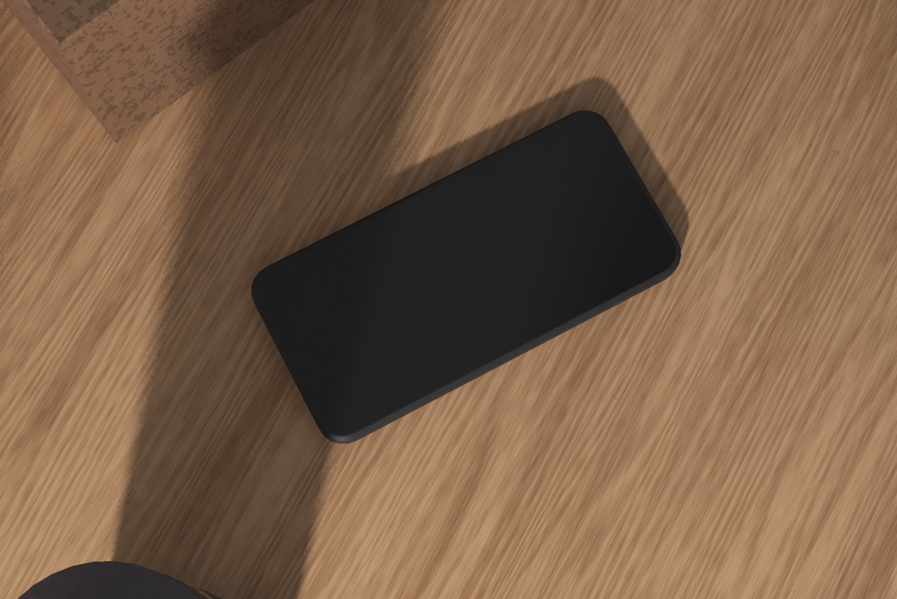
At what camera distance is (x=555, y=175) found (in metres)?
0.552

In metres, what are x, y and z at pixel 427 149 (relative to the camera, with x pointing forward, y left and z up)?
(0.562, 0.008, 0.055)

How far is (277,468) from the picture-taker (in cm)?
53.3

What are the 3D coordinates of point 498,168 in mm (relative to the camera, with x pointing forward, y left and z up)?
(552, -18, 47)

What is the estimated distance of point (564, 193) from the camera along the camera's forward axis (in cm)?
55.0

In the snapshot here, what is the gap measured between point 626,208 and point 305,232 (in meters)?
0.115

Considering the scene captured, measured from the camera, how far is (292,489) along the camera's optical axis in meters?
0.532

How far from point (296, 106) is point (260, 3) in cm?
4.1

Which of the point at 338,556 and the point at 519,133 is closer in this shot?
the point at 338,556

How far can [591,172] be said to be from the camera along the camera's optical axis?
0.552 meters

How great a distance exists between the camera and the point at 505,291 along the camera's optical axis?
1.775 ft

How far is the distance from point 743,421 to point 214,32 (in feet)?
0.754

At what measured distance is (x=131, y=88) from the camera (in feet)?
1.743

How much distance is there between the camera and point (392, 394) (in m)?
0.532

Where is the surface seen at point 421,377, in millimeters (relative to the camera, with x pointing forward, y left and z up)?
(533, 9, -27)

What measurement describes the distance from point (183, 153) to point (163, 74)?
3.3 cm

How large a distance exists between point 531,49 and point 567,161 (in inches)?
1.92

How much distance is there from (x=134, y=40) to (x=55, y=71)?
7.6 centimetres

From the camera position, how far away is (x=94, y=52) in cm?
49.2
